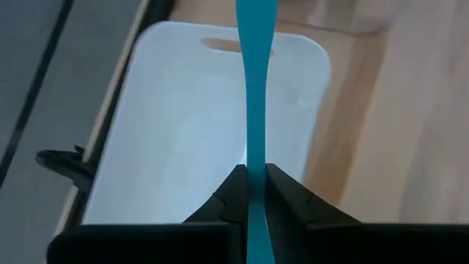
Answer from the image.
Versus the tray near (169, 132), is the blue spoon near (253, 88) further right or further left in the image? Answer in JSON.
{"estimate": "right"}
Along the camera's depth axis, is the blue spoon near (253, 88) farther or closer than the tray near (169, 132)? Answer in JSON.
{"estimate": "closer"}
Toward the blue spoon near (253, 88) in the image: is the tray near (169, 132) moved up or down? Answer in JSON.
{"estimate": "up"}
